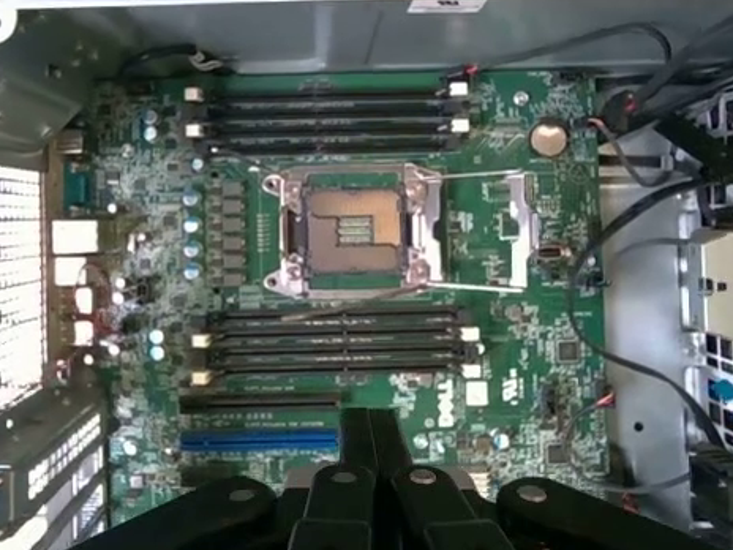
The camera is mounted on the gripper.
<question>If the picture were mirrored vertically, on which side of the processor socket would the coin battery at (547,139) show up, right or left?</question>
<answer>Right</answer>
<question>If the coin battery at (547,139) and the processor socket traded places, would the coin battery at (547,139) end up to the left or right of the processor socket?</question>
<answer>Left</answer>
